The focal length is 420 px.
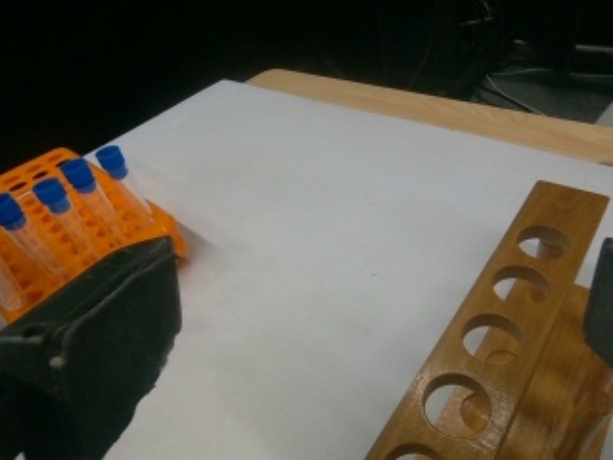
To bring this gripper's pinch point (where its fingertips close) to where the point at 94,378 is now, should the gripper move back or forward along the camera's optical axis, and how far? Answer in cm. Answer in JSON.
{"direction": "back", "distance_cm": 4.8}

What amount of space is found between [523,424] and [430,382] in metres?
0.083

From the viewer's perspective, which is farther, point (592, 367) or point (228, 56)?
point (228, 56)

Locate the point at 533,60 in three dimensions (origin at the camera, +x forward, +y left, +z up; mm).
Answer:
(1825, -1041, 779)

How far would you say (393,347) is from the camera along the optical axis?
256 mm

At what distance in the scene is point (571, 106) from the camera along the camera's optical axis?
4.935 feet

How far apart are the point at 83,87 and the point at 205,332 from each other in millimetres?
877

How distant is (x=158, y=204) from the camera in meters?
0.440

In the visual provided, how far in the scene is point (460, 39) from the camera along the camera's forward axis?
5.113 ft

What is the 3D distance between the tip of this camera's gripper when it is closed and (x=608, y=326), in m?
0.055

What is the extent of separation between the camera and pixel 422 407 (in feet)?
0.467

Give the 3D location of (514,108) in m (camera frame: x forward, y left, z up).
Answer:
(1.576, -0.819, 0.479)

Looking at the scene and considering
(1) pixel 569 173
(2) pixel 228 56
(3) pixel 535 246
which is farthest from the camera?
(2) pixel 228 56

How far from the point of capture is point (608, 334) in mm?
76

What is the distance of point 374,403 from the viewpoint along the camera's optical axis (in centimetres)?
23.4

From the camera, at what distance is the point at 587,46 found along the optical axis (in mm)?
1776

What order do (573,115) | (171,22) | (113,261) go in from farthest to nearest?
(573,115) → (171,22) → (113,261)

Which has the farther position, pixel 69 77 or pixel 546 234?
pixel 69 77

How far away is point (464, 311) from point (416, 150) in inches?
10.79

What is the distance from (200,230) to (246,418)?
0.191 meters

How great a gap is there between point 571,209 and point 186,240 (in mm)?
305

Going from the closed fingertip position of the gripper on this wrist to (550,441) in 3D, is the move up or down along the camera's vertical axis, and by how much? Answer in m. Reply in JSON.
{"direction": "down", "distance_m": 0.092}

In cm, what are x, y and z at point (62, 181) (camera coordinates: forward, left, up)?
(42.3, 23.7, 4.8)

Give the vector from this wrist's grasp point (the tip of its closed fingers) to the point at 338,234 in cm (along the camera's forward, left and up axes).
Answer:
(23.4, -0.9, 0.2)

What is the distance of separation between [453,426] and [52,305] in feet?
0.637

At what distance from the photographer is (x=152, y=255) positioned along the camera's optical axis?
79 millimetres

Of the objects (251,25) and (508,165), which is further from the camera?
(251,25)
